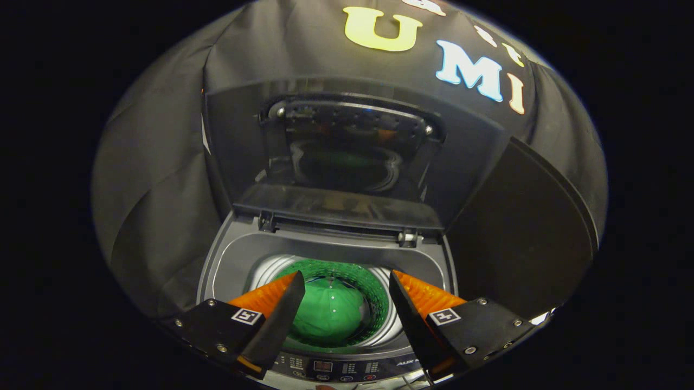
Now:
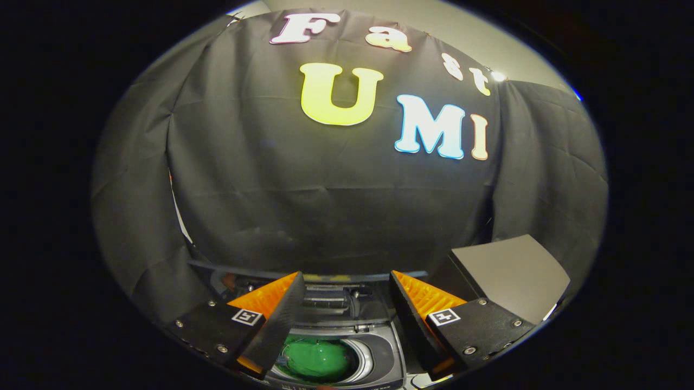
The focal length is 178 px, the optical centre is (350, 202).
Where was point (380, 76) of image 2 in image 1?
[420, 24]
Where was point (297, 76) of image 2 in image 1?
[340, 14]
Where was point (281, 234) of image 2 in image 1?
hidden
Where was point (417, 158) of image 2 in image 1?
[458, 90]
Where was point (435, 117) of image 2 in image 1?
[473, 62]
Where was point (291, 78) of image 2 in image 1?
[334, 15]
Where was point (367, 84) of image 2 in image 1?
[407, 26]
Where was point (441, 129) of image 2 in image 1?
[480, 72]
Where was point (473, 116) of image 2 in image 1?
[509, 74]
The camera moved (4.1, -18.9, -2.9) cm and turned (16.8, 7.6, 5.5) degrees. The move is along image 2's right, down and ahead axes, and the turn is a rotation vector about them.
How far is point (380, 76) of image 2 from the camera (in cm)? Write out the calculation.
Match in image 1: (420, 24)
Lens distortion: too large to triangulate
Estimated depth: about 55.5 cm
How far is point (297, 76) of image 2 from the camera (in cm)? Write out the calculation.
Match in image 1: (340, 14)
Lens distortion: too large to triangulate
Estimated depth: about 47.5 cm
